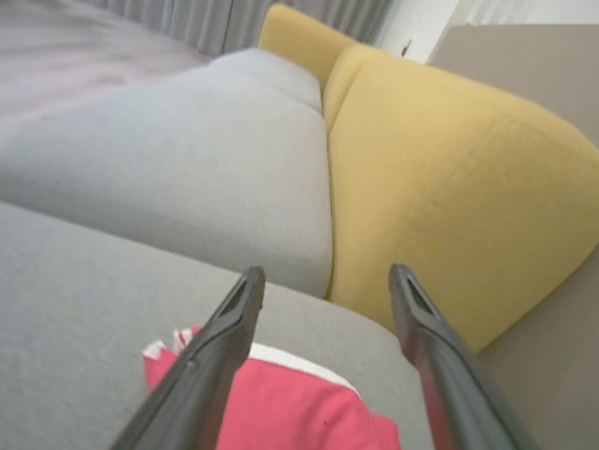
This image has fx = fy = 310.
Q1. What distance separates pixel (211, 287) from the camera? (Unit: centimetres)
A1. Roughly 34.4 cm from the viewpoint.

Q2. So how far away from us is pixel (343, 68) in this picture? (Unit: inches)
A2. Depth: 66.4 in.

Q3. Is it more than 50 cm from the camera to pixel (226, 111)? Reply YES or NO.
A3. YES.

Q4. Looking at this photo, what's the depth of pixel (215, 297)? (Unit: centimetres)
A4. I'd estimate 33.3 cm.

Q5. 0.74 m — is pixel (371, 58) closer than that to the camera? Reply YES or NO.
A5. NO.

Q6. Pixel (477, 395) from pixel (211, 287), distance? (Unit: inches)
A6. Estimated: 12.5 in.

